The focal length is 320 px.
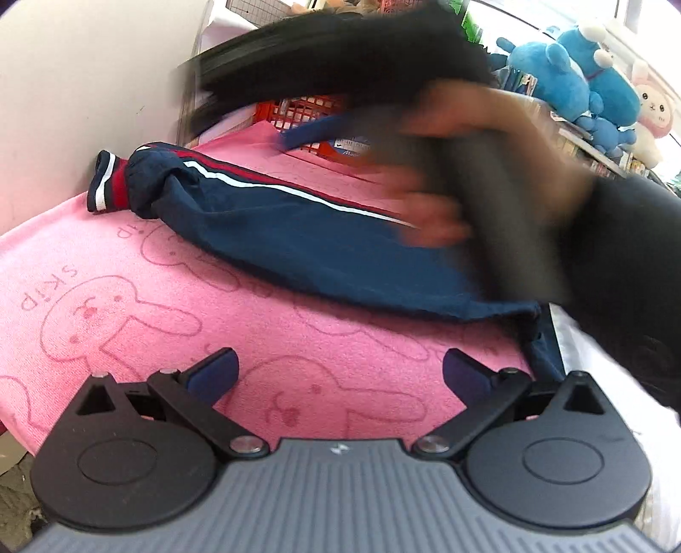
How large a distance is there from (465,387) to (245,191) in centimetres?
26.3

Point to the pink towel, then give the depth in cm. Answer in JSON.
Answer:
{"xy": [127, 306], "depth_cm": 15.9}

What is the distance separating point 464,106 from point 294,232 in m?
0.193

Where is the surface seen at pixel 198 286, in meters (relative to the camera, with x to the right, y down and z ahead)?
(-0.094, 0.006, 0.192)

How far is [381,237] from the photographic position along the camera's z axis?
1.070 ft

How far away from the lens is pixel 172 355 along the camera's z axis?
0.479ft

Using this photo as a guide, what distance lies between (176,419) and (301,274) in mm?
153

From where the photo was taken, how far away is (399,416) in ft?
0.519

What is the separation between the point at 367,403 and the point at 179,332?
0.361 feet

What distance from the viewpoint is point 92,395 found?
7.0 centimetres

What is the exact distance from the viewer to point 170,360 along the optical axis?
0.470ft

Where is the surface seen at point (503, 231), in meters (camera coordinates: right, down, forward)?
(0.059, -0.017, 0.105)

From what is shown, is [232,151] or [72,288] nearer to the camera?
[72,288]

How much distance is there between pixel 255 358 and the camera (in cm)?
16.3

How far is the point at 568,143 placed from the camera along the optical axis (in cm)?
45.9

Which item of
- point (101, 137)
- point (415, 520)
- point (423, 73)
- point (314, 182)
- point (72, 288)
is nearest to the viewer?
point (415, 520)

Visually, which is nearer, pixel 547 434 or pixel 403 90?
pixel 547 434

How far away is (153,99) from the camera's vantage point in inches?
10.59

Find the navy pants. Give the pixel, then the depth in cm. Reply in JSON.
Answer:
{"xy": [307, 238], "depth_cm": 26.6}
